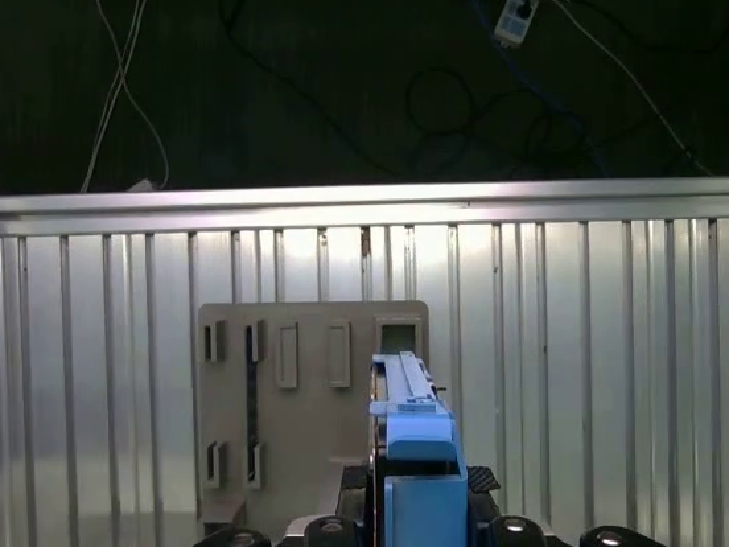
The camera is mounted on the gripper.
Please tell me the depth of pixel (33, 270) as seen from the camera. (Unit: inches) Answer in a sentence.
Answer:
The camera sees pixel (33, 270) at a depth of 19.2 inches.
Looking at this photo, would you say pixel (9, 3) is nearer to the camera than pixel (90, 321)? Write 1 for yes and 0 for no.
Answer:
0
Check if pixel (98, 0) is closer to camera than pixel (682, 496). Write 1 for yes and 0 for no.
Answer:
0
Is it the case that pixel (627, 175) lies farther from the camera than pixel (19, 311)? Write 1 for yes and 0 for no.
Answer:
1
